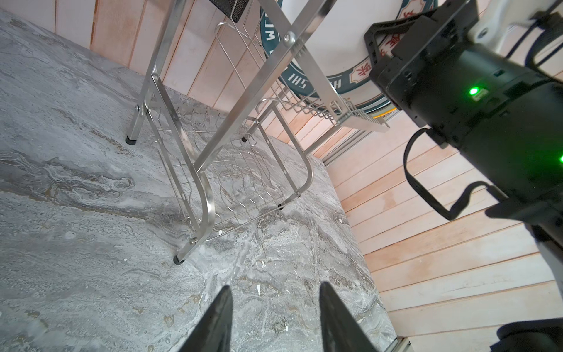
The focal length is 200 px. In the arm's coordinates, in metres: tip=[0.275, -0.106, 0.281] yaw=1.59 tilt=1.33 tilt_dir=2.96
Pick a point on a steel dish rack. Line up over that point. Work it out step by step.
Steel dish rack: pixel (186, 143)
Spot straight below the gripper: below the image
Error right in the image ≈ -0.060 m
Error up in the image ≈ 0.183 m
Image right, in the arm's axes = (cos(yaw), sin(yaw)) = (cos(1.59), sin(1.59)) = (-0.019, 1.000)
Image up, in the arm's axes = (-sin(yaw), cos(yaw)) = (-1.000, -0.019)
Move = error right * image right + error up * image up = -0.060 * (-0.019, 1.000) + 0.183 * (-1.000, -0.019) = (-0.182, -0.063) m
New position = tip + move = (0.275, -0.106) + (-0.182, -0.063) = (0.093, -0.169) m
Distance to move = sqrt((-0.182)^2 + (-0.063)^2) = 0.193 m
Lined up before the move (within 0.02 m)? 0.193 >= 0.02, so no
